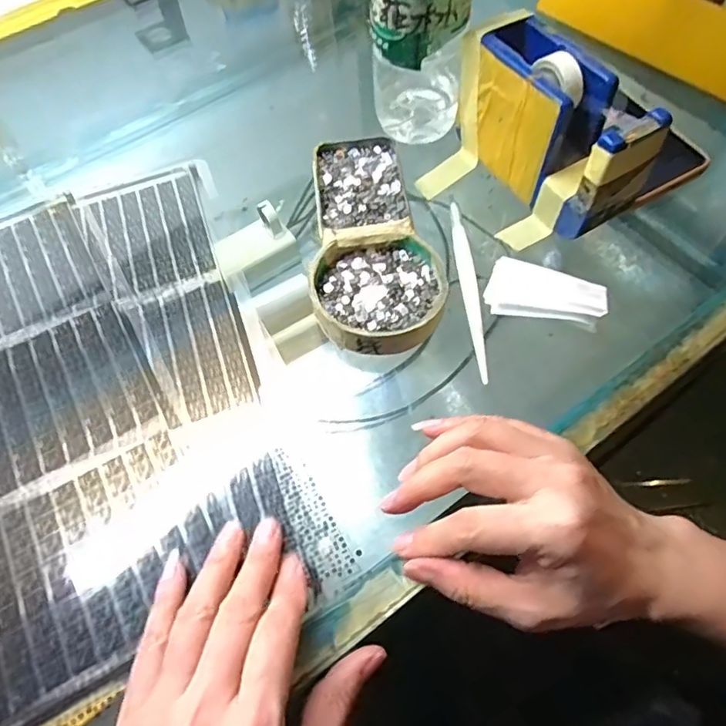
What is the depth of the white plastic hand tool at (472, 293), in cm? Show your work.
Edges: (450, 204), (488, 383)
Actual span across the view ≈ 11.5 cm
Apparent span = √((488 − 450)² + (383 − 204)²) = 183 px
Focal length ≈ 540 px
Distance = focal length × actual span / apparent span = 540 × 11.5 / 183 = 33.9 cm
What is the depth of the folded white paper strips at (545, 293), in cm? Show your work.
Edges: (488, 281), (608, 311)
Actual span across the view ≈ 7.5 cm
Apparent span = √((608 − 488)² + (311 − 281)²) = 124 px
Distance = focal length × actual span / apparent span = 540 × 7.5 / 124 = 32.7 cm
